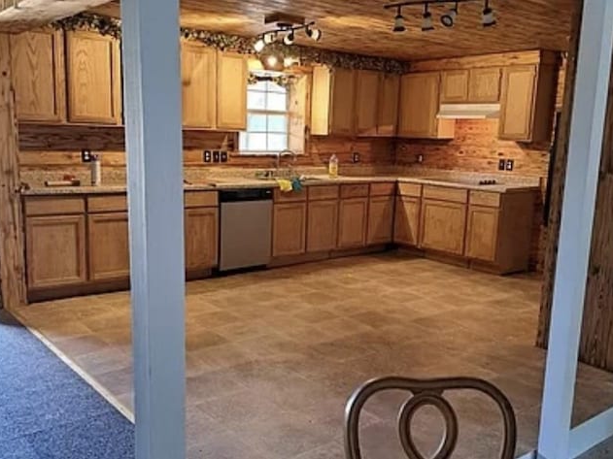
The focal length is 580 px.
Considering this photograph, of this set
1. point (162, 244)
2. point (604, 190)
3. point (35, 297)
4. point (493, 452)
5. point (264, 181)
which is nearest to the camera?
point (162, 244)

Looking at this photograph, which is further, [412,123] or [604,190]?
[412,123]

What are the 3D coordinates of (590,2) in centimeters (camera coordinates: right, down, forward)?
(112, -90, 229)

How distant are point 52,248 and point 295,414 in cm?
270

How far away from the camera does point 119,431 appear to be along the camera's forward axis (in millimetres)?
2763

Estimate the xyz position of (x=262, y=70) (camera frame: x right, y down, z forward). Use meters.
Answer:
(-0.47, -1.72, 6.22)

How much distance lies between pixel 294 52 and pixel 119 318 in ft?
11.7

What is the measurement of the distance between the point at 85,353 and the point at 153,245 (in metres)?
2.57

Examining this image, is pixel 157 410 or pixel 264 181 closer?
pixel 157 410

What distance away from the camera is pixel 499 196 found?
588 centimetres

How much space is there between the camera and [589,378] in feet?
11.6

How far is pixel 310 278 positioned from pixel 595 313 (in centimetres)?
268

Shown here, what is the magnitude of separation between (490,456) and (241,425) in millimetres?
1176

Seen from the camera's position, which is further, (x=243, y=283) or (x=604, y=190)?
(x=243, y=283)

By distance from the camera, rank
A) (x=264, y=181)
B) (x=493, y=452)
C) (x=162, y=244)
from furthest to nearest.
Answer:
(x=264, y=181) → (x=493, y=452) → (x=162, y=244)

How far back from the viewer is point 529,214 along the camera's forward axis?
20.3 feet

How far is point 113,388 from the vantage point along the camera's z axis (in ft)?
10.4

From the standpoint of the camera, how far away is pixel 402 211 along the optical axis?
6925 millimetres

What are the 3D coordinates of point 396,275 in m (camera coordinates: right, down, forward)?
(0.93, 0.47, 5.95)

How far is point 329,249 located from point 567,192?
4.20 m

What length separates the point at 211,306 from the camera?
15.4 feet

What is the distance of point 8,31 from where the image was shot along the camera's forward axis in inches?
164

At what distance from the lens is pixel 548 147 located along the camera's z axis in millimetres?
6104
